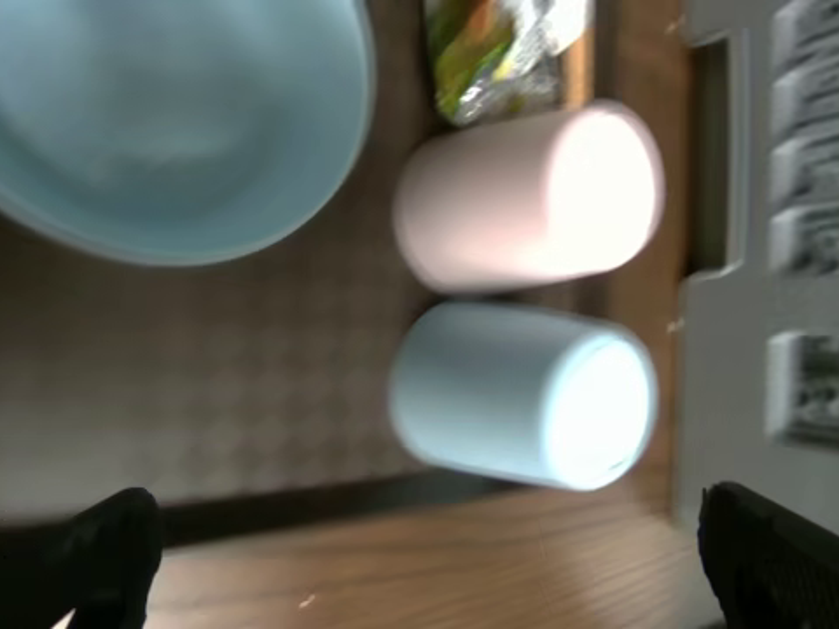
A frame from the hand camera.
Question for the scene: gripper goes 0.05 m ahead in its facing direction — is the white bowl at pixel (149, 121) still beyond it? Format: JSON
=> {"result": true}
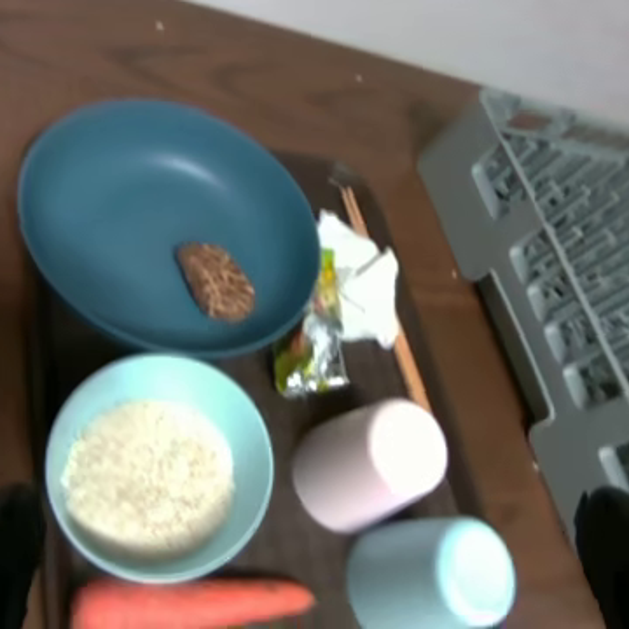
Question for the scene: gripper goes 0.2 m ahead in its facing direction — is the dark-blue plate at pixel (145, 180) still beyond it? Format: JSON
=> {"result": true}
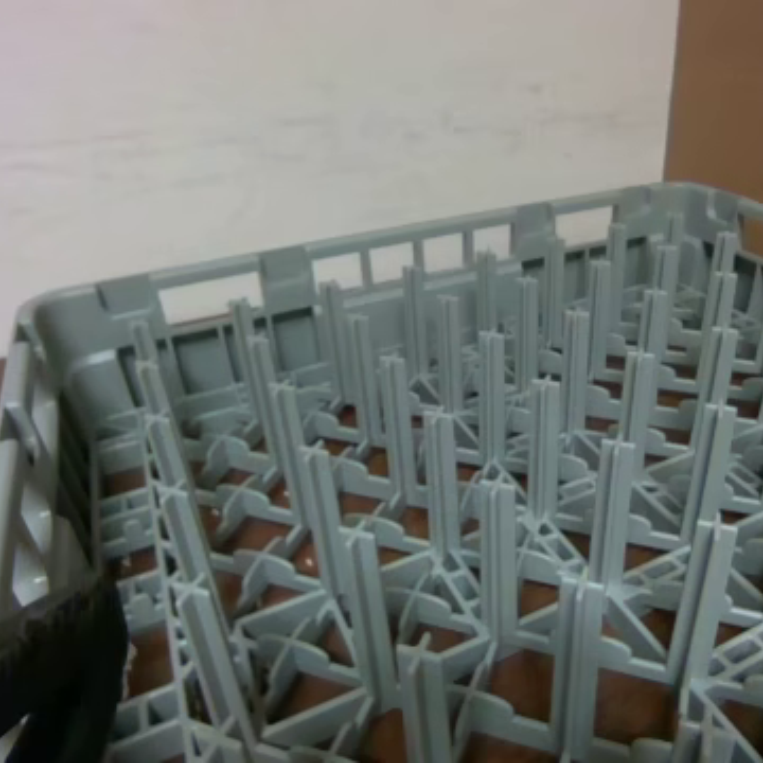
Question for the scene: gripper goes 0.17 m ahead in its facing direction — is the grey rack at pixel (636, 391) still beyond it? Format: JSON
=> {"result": true}
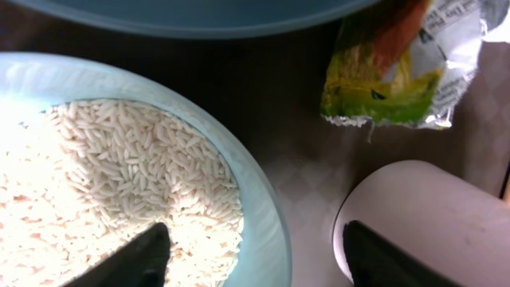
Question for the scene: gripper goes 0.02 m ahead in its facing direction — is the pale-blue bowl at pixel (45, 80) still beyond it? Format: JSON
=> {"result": false}
